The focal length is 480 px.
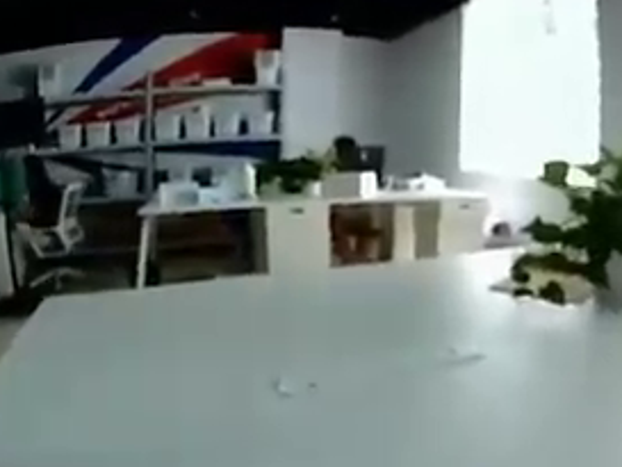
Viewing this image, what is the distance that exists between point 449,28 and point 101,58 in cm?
405.4

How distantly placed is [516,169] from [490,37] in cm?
127.5

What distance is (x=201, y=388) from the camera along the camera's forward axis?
591mm

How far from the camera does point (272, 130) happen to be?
5.75 meters

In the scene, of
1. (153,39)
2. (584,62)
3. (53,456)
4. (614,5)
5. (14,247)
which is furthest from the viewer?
(153,39)

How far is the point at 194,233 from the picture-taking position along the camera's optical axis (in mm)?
5255

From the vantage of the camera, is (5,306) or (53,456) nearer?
(53,456)

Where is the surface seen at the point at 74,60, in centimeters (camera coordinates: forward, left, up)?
(516.2, 296.5, 212.7)

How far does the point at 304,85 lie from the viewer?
18.949ft

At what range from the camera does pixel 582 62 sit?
2.82 metres

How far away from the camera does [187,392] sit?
579 millimetres

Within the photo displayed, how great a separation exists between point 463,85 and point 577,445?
4.53m

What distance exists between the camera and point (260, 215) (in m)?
3.30

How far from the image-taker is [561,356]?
2.034 feet

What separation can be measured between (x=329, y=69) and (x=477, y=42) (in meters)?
2.17

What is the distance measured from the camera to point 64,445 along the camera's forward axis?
0.45m

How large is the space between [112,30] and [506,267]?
5543mm

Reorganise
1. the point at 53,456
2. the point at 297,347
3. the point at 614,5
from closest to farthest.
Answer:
the point at 53,456 < the point at 297,347 < the point at 614,5

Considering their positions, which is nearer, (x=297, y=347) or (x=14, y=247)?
(x=297, y=347)

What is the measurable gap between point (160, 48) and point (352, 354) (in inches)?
223.62

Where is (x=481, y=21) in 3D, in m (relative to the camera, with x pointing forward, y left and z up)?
(4.021, -1.520, 2.022)

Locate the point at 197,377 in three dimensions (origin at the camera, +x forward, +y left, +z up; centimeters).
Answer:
(62.4, 15.9, -19.0)

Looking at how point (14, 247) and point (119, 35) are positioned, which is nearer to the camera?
point (14, 247)
